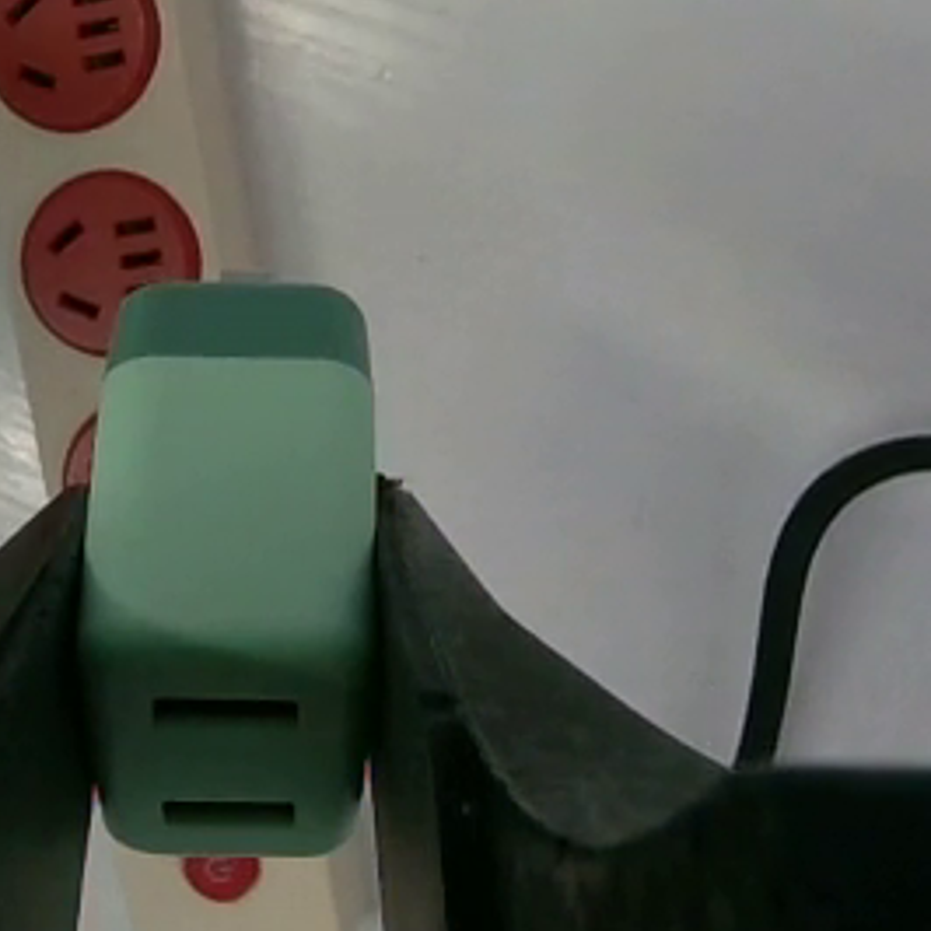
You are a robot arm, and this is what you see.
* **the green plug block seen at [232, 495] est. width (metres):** 0.025
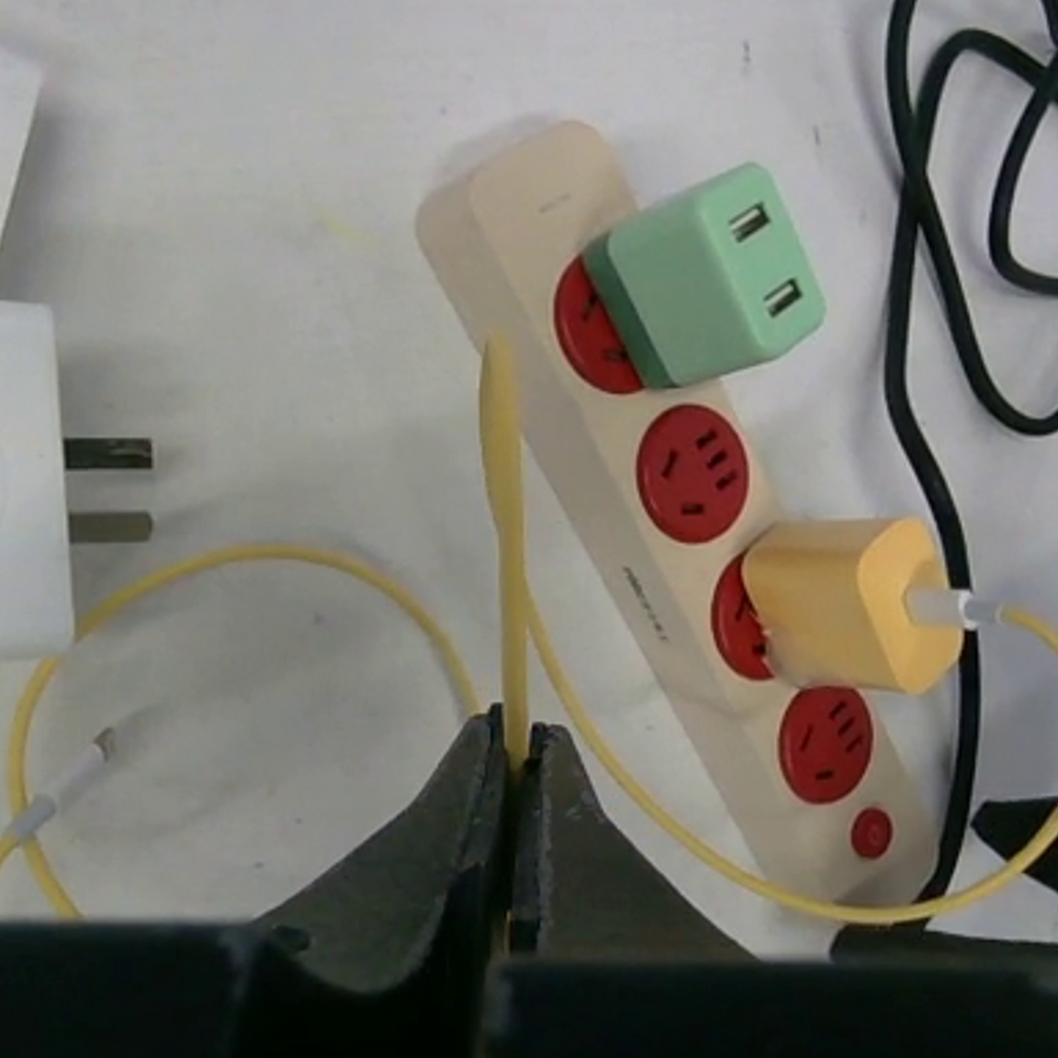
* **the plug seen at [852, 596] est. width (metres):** 0.055
